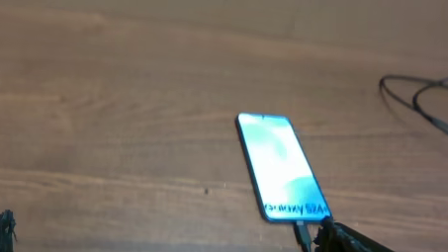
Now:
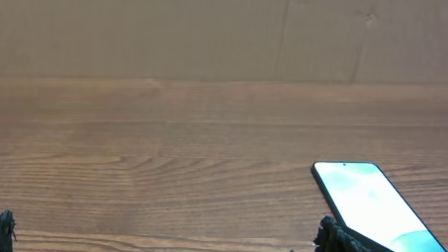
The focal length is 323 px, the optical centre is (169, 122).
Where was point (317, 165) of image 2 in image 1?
[241, 116]
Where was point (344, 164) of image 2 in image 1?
[263, 117]
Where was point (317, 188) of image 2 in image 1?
[237, 137]
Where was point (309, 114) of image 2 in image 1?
[243, 66]
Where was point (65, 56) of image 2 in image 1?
out of view
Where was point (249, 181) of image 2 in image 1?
[180, 128]
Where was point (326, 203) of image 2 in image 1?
[242, 151]
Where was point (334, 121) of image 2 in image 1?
[263, 75]
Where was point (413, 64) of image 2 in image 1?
[341, 27]
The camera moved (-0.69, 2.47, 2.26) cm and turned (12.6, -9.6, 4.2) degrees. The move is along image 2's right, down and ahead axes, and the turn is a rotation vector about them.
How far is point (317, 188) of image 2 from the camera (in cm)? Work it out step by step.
Same point in image 1: (237, 137)
Lens distortion: small
With the camera's turn undone = (237, 137) rotated by (-12.6, 9.6, -4.2) degrees = (304, 205)
Disparity in y = 205 - 188 = 17 px
Pixels from centre = 205 - 122 = 83 px
Depth = (focal length * move down - pixels from centre * move ahead) / disparity = (323 * 2.47 - 83 * 2.26) / 17 = (797.81 - 187.58) / 17 = 610.23 / 17 = 35.9 cm
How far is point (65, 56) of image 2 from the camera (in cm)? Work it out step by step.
Same point in image 1: out of view, so can't triangulate
Depth by eye ~ 61.2 cm
